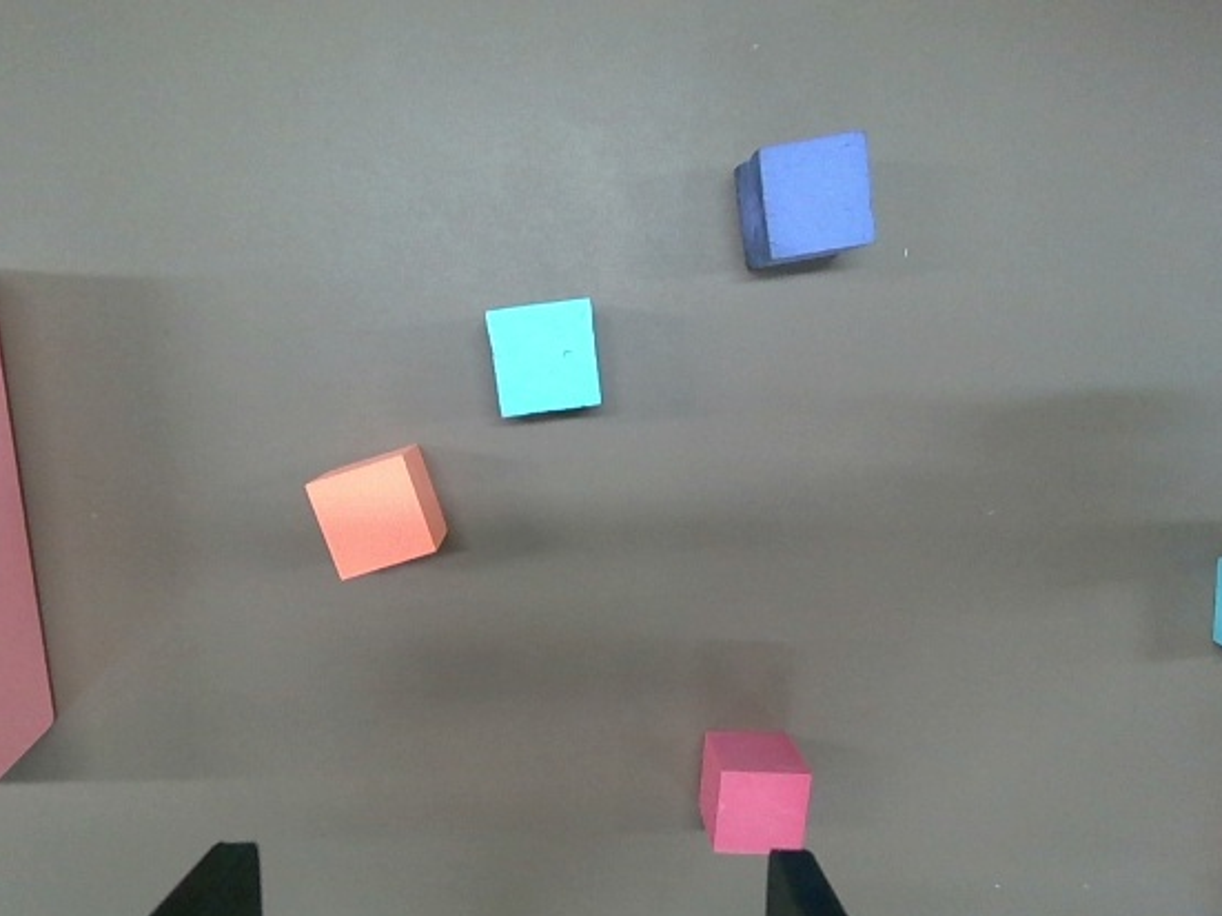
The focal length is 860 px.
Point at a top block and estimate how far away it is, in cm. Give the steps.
Location: (803, 189)
Edges: (796, 143), (816, 259)
Apparent span = sqrt((816 - 796)^2 + (259 - 143)^2) = 118 px
Actual span: about 6.1 cm
Distance from the camera = focal length * actual span / apparent span = 860 * 6.1 / 118 = 44.5 cm
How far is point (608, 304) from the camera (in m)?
0.53
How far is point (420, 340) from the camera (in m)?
0.53
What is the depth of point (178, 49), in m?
0.49
